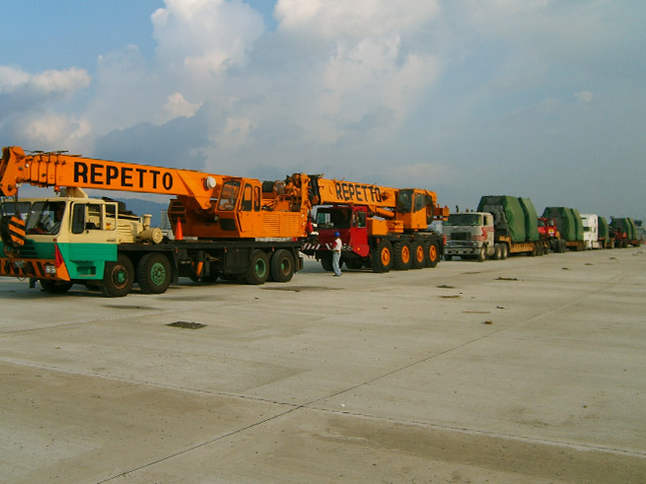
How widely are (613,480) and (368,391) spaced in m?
2.90

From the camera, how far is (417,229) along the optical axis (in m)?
29.3

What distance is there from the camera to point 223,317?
1242cm

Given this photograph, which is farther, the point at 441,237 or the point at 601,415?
the point at 441,237

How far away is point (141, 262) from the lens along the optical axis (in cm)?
1611

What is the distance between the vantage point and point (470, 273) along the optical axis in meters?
26.0

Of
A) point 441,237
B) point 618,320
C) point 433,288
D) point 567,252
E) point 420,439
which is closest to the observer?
point 420,439

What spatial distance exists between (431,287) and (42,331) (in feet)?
39.3

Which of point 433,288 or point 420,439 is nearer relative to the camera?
point 420,439

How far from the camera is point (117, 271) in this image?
15.6 metres

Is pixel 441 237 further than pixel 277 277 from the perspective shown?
Yes

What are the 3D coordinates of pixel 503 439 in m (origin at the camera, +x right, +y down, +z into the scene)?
(1.56, 1.70, 5.53)

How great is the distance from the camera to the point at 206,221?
19.3 metres

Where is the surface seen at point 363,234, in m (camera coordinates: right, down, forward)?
(1.59, -0.31, 25.14)

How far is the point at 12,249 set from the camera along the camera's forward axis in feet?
47.7

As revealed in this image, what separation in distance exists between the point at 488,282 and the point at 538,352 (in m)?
12.5

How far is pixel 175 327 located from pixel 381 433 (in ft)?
20.7

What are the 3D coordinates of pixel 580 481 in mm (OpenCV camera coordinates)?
(1856, 1729, 4626)

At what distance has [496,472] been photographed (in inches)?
188

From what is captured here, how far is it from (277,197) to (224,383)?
14367 mm

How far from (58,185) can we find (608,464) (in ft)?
44.1

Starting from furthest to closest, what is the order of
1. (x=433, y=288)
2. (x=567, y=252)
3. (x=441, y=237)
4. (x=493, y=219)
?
(x=567, y=252)
(x=493, y=219)
(x=441, y=237)
(x=433, y=288)

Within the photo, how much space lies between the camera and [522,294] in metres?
17.7
